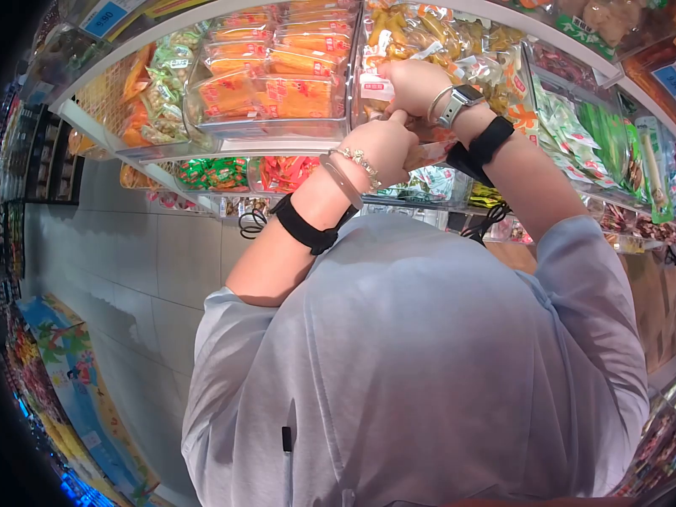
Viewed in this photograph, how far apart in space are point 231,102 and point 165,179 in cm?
43.5

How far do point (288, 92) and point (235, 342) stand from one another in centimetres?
28.7

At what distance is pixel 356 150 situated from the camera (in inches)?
8.79

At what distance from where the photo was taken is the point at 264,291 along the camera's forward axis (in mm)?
260

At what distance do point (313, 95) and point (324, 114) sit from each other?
34mm

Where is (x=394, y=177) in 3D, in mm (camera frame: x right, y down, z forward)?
(56, -77, 251)

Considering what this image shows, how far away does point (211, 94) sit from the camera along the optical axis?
28.9 centimetres

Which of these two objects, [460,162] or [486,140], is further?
[460,162]

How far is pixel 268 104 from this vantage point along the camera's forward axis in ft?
0.978

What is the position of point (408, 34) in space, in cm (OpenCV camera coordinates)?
(8.6, -30.0, 25.3)

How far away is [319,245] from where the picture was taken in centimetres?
26.6

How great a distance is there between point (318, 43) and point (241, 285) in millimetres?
320

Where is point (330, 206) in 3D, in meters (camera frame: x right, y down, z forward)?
(-0.007, -0.043, 0.236)

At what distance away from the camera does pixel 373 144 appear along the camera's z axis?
8.92 inches

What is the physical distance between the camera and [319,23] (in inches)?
10.11

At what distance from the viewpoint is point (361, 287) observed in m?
0.208

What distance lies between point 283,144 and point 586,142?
1.880ft

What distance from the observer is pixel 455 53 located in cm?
24.5

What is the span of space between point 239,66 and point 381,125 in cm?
22.5
